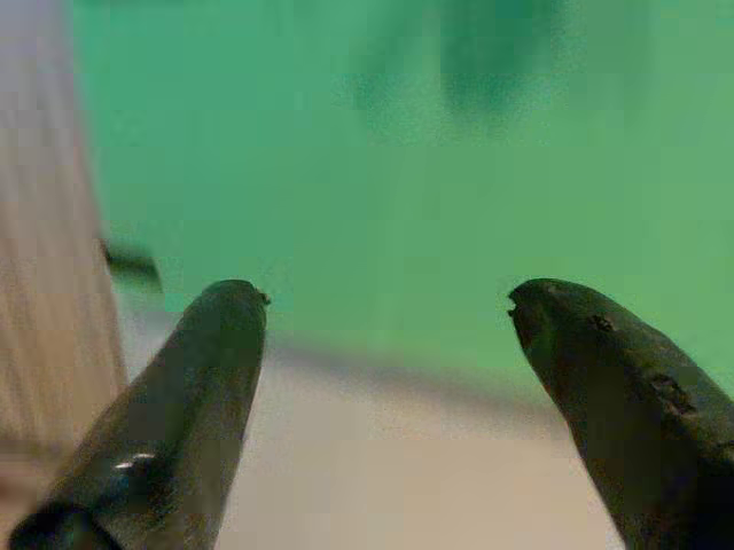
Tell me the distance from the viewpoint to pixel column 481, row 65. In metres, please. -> about 0.142 metres
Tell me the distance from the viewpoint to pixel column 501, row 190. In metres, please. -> about 0.158 metres
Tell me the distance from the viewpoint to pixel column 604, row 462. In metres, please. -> about 0.074 metres
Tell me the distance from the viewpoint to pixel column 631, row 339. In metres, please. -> about 0.071 metres
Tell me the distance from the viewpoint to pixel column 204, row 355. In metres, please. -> about 0.068 metres
